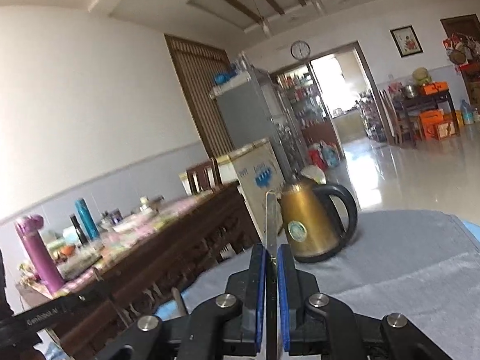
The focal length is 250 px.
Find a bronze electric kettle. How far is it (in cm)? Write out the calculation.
Position in the image: (316, 235)
Edges: (314, 181), (327, 258)
Span in pixels = sqrt((327 - 314)^2 + (258 - 181)^2) = 78 px
Actual span: about 19.7 cm
Depth = focal length * actual span / span in pixels = 250 * 19.7 / 78 = 63.1 cm
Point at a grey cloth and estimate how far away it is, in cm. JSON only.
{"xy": [419, 265], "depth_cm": 43.5}
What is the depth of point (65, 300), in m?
0.146
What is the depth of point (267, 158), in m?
2.663
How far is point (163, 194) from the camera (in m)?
2.029
